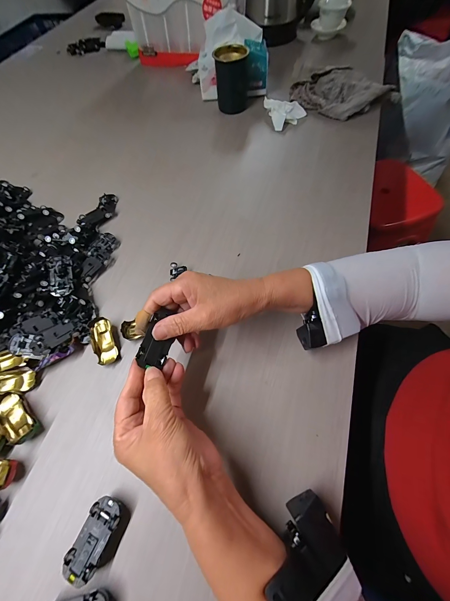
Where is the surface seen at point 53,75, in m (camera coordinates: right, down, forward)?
(-0.568, -0.743, 0.812)

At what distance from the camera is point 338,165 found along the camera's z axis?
1.996 feet

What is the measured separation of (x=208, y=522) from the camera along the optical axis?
19.0cm

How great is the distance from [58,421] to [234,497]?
0.239 m

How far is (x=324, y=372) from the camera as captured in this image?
307mm

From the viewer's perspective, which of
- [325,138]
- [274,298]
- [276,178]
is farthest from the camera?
[276,178]

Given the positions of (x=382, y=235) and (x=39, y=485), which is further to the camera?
(x=382, y=235)

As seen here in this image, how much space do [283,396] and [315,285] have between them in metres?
0.140

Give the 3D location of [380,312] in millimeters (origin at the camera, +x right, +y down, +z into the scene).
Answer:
(193, 14, 304)

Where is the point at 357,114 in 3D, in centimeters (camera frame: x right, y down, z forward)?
(28.7, -40.1, 53.2)

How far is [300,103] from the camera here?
0.546m

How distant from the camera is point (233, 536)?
0.191 metres

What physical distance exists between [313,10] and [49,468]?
1161mm

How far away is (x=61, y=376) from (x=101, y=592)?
0.224m

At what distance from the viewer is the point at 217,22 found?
0.518 metres

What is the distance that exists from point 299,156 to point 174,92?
35.8cm

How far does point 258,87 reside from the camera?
587mm

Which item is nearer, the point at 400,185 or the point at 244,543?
the point at 244,543

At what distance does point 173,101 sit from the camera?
63.6cm

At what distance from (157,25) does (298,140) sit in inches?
21.27

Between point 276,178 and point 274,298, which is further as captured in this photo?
point 276,178

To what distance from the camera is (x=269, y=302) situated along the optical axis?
0.890ft

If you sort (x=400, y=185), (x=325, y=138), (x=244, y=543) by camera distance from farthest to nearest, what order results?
1. (x=400, y=185)
2. (x=325, y=138)
3. (x=244, y=543)
